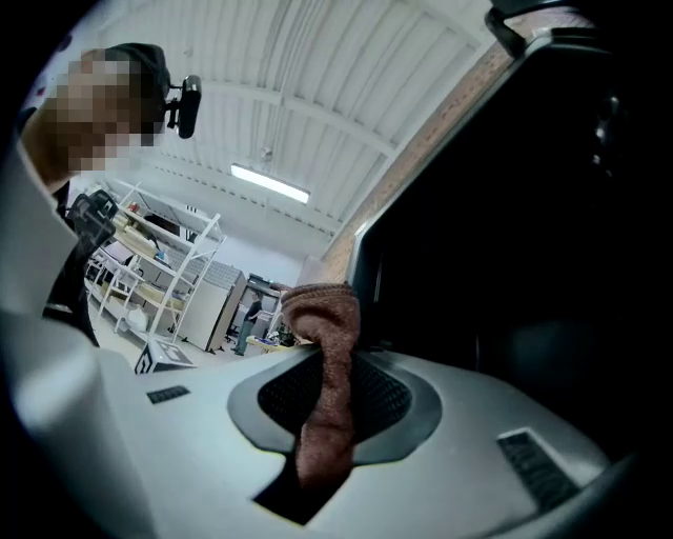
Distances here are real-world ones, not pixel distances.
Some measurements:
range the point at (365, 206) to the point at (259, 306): 3.70 m
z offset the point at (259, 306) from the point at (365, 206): 2.27 m
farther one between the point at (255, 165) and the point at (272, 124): the point at (255, 165)
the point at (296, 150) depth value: 1.74 m
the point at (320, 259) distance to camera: 2.94 m
